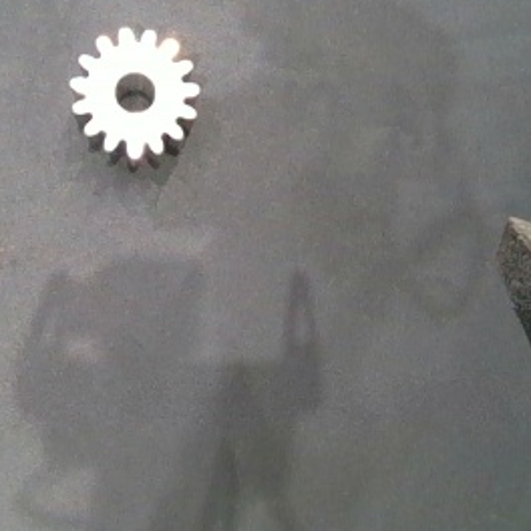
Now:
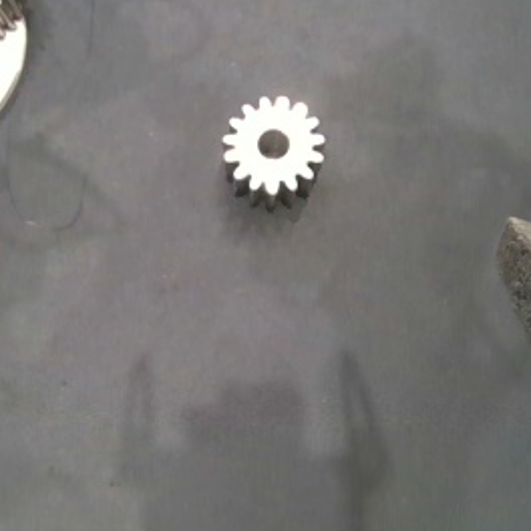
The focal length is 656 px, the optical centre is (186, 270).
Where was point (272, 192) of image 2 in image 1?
[134, 156]
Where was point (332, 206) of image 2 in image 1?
[207, 165]
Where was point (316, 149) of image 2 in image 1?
[188, 103]
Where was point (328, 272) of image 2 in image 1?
[200, 247]
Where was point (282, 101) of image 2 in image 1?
[148, 35]
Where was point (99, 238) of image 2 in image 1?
out of view
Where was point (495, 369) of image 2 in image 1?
[380, 359]
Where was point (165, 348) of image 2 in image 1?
[3, 338]
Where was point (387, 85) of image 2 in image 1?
[279, 16]
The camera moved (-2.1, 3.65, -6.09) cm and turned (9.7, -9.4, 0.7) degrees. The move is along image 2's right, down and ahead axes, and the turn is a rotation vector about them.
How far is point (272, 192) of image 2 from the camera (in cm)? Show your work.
In image 1: (134, 156)
Lens distortion: small
Without the rotation = (134, 156) rotated by (-9.7, 9.4, -0.7) degrees = (241, 268)
Shift in y = 268 − 192 = 76 px
Pixels from centre = 268 − 270 = -2 px
Depth = (focal length × move down − pixels from centre × move ahead) / shift = (656 × 3.65 − (-2) × (-6.09)) / 76 = (2394.4 − 12.18) / 76 = 2382.22 / 76 = 31.3 cm
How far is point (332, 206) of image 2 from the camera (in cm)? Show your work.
In image 1: (207, 165)
Lens distortion: small
Without the rotation = (207, 165) rotated by (-9.7, 9.4, -0.7) degrees = (315, 275)
Shift in y = 275 − 206 = 69 px
Pixels from centre = 275 − 270 = 5 px
Depth = (focal length × move down − pixels from centre × move ahead) / shift = (656 × 3.65 − 5 × (-6.09)) / 69 = (2394.4 − (-30.45)) / 69 = 2424.85 / 69 = 35.1 cm
